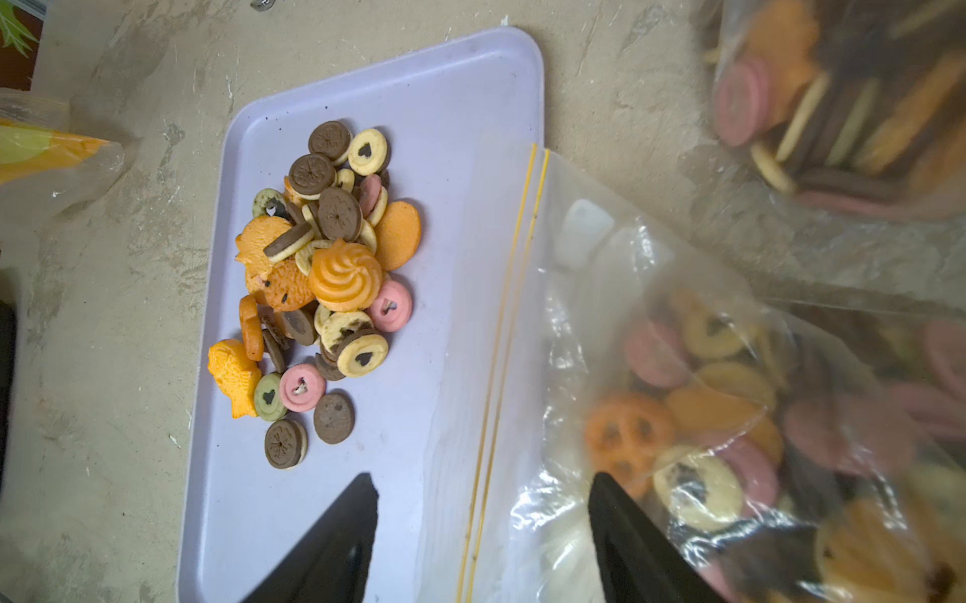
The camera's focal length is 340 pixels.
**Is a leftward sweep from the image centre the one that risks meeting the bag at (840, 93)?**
no

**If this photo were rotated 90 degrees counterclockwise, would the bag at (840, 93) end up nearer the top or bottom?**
top

